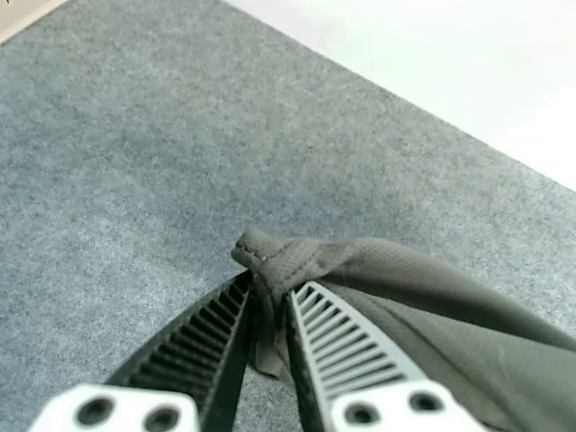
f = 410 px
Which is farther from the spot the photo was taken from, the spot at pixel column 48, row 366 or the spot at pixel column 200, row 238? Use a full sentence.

Measured from the camera, the farther of the spot at pixel column 48, row 366 and the spot at pixel column 200, row 238 is the spot at pixel column 200, row 238.

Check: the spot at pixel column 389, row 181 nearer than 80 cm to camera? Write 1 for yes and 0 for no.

1

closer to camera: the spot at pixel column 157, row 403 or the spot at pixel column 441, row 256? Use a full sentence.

In the comparison between the spot at pixel column 157, row 403 and the spot at pixel column 441, row 256, the closer to the camera is the spot at pixel column 157, row 403.

